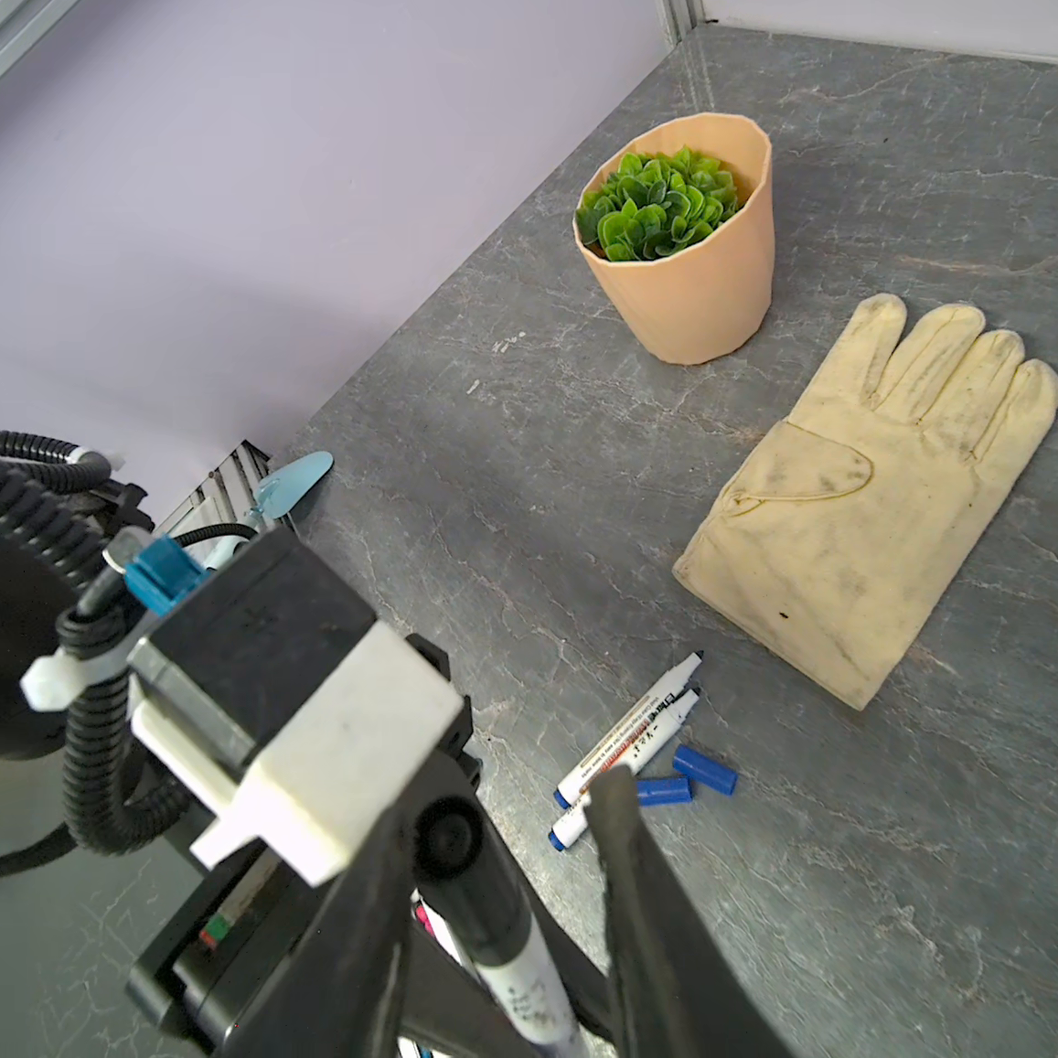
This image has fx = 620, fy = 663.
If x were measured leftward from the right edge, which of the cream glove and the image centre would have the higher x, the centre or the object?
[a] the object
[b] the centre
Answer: b
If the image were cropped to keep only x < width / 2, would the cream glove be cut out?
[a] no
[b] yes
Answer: b
